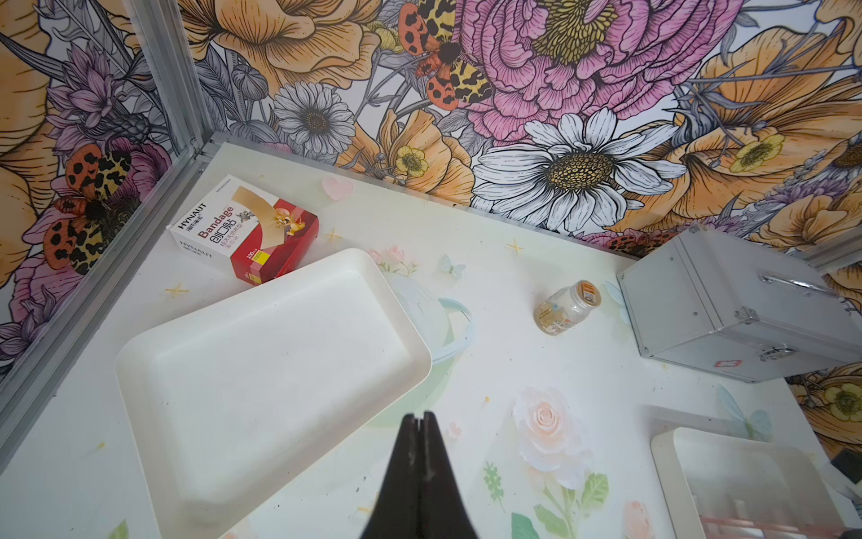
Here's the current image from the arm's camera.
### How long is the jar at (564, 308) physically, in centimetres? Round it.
10 cm

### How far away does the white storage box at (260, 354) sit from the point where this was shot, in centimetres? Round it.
35 cm

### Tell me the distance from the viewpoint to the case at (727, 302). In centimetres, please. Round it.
42 cm

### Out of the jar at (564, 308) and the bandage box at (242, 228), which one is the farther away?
the jar

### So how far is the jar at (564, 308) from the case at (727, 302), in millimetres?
213 mm

